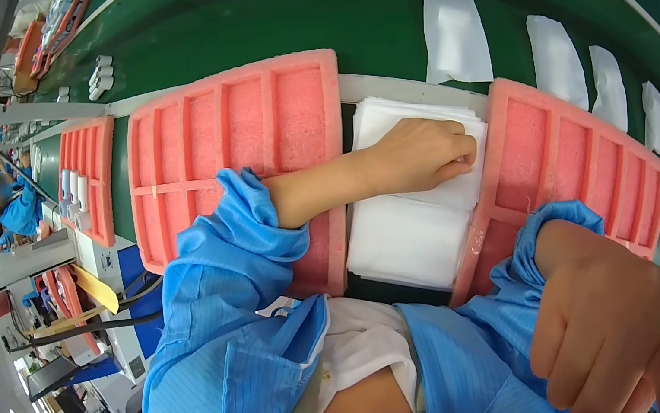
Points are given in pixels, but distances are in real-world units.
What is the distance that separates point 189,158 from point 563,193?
1.838 ft

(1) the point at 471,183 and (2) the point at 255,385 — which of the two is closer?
(2) the point at 255,385

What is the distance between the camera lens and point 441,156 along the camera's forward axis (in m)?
0.231

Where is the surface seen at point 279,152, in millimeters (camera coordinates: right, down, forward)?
(-67, -73, 344)

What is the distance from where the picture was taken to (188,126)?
0.370 meters

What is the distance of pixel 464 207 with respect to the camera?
0.980 ft

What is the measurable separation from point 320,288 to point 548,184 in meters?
0.335

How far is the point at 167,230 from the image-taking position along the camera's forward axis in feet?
1.388

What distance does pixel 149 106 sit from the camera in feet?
1.286

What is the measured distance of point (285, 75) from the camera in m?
0.325

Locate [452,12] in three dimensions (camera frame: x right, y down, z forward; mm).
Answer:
(155, -251, 244)

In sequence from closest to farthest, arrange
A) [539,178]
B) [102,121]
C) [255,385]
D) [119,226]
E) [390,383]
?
[255,385] < [390,383] < [539,178] < [102,121] < [119,226]

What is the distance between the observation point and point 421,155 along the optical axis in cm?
23.3

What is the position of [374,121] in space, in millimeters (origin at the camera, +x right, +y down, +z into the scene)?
(53, -102, 303)

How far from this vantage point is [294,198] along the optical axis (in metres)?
0.280

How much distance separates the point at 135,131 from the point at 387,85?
0.469m

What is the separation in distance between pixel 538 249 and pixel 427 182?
0.137 meters

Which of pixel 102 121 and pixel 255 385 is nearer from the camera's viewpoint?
pixel 255 385

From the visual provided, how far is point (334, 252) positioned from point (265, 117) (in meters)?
0.197

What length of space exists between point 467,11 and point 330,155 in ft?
0.896

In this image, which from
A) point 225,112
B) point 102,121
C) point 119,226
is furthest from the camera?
point 119,226

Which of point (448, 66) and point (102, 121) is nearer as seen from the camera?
point (448, 66)

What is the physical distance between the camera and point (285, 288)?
0.340 meters
